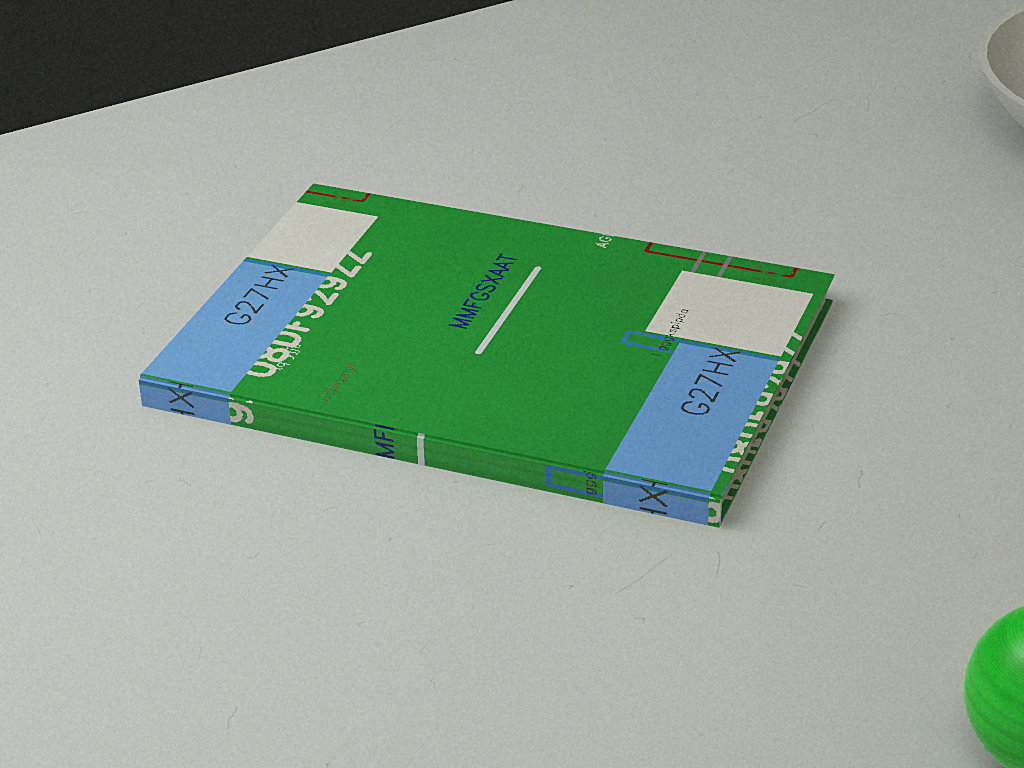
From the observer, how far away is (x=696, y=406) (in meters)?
0.678

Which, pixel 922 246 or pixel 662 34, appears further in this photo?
pixel 662 34

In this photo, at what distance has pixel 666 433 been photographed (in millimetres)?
667

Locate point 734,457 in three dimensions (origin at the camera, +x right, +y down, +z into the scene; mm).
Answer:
(61, 20, 657)

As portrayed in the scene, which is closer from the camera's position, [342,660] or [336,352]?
[342,660]

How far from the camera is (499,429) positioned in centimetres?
67.1

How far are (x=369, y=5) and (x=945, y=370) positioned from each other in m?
1.785

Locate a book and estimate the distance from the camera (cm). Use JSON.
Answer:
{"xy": [500, 350], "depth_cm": 70.4}

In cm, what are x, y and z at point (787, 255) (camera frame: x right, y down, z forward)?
(8.9, -4.1, 76.5)

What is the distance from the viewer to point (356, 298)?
2.394ft

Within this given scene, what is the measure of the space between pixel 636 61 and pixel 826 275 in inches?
7.00

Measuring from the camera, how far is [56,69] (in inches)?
91.54

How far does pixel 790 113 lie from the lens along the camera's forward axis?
0.846m

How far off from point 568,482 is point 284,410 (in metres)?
0.087

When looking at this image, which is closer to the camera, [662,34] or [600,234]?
[600,234]

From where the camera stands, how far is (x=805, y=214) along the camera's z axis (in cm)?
78.7

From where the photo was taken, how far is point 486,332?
712mm

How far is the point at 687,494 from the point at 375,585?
0.289 ft
